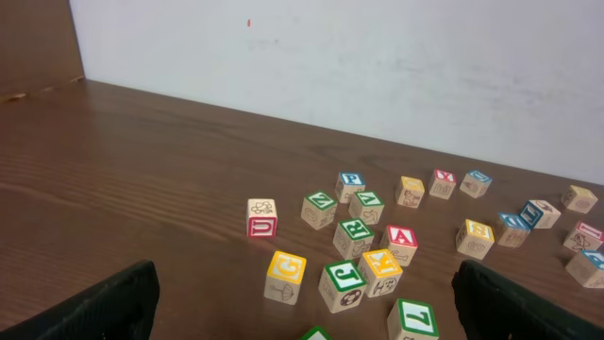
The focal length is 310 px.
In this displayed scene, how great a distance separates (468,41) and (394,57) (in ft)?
0.40

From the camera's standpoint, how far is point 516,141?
1.904ft

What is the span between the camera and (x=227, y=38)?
0.57 meters

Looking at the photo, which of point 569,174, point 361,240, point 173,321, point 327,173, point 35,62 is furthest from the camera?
point 569,174

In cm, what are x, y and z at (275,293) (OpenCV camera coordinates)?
(-2.5, 10.7, 26.8)

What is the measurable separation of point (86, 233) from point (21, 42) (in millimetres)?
446

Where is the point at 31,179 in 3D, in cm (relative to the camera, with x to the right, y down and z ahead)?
(-32.1, 1.1, 35.7)

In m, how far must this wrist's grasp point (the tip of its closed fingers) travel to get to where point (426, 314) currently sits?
0.20

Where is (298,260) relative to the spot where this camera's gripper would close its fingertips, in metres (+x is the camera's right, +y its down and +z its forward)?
(-0.004, 0.048, 0.183)

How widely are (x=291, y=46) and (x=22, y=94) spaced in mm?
484

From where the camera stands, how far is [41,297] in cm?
24.2

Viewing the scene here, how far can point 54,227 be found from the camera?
0.993 ft

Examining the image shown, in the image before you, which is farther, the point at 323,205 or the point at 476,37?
the point at 476,37

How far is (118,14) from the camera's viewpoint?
58.3 cm

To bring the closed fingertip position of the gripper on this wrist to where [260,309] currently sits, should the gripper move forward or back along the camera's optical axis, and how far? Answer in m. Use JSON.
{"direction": "forward", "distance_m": 0.169}

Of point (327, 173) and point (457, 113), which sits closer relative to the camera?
point (327, 173)

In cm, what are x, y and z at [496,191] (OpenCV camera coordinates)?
(32.2, 3.5, 50.8)

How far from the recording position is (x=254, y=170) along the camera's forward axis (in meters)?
0.45

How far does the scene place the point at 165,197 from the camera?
0.37 meters

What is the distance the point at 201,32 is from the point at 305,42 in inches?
7.82

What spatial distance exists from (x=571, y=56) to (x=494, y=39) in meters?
0.13

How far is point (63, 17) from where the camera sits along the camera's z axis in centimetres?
58.3

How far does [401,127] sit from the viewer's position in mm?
602

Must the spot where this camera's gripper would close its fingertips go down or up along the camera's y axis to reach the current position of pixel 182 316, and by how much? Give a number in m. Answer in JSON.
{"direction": "down", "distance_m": 0.085}

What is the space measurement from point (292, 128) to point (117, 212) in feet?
1.11

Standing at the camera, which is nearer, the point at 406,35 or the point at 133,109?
the point at 406,35

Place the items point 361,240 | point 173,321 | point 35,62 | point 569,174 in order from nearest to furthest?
point 173,321
point 361,240
point 35,62
point 569,174
